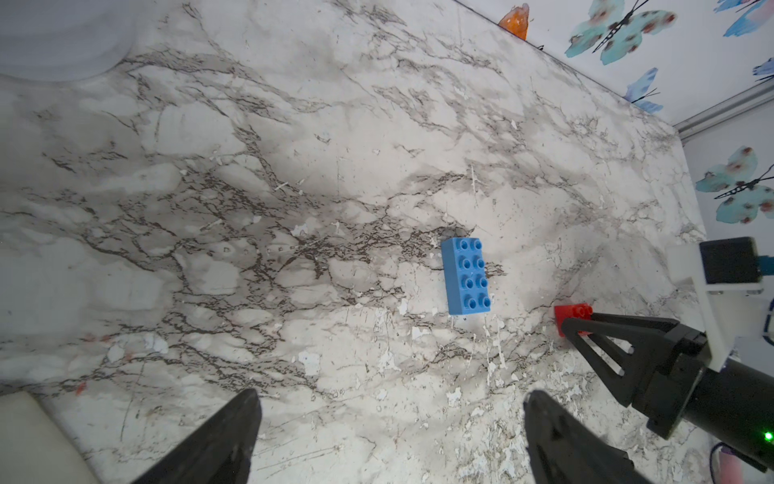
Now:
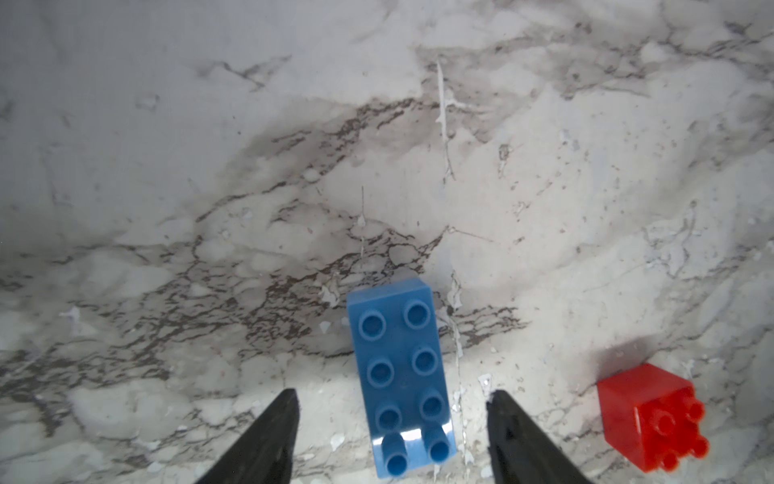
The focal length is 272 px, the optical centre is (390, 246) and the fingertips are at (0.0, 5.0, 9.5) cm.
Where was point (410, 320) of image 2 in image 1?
[476, 246]
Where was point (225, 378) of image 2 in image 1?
[392, 268]
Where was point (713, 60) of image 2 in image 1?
[558, 188]
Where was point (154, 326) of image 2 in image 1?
[367, 238]
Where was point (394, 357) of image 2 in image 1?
[470, 258]
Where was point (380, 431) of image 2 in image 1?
[466, 289]
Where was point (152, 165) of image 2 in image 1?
[374, 174]
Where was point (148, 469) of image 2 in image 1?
[355, 306]
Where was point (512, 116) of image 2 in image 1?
[496, 189]
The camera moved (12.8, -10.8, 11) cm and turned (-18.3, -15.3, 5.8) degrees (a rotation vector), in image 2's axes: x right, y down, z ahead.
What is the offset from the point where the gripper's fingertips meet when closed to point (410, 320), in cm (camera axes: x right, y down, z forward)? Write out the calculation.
In image 1: (476, 246)
Lens distortion: small
With the camera's turn undone = (476, 246) rotated by (18.3, 15.3, -5.8) degrees = (570, 134)
Parallax in y = 134 - 320 = -186 px
Pixels from centre = 134 - 246 = -112 px
Depth = (focal length * move down - pixels from centre * move ahead) / parallax = (272 * (-10.8) - (-112) * 11) / (-186) = (-2937.6 - (-1232)) / (-186) = -1705.6 / (-186) = 9.2 cm
Right of the camera ~ 0.7 cm
Down from the camera ~ 2.3 cm
Offset = (right, down, depth) - fingertips = (0.7, 2.3, 9.2) - (0.0, 5.0, 9.5) = (0.7, -2.7, -0.3) cm
Between the fingers? no
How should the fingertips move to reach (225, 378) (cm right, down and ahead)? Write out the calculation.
In image 1: (392, 268)
Lens distortion: small
With the camera's turn undone = (392, 268) rotated by (18.3, 15.3, -5.8) degrees = (466, 174)
Parallax in x = 466 - 225 = 241 px
Pixels from centre = 466 - 390 = 76 px
Depth = (focal length * move right - pixels from centre * move ahead) / parallax = (272 * 12.8 - 76 * 11) / 241 = (3481.6 - 836) / 241 = 2645.6 / 241 = 11.0 cm
Right of the camera ~ -6.7 cm
Down from the camera ~ 5.0 cm
Offset = (right, down, depth) - fingertips = (-6.7, 5.0, 11.0) - (0.0, 5.0, 9.5) = (-6.7, 0.0, 1.5) cm
Between the fingers? no
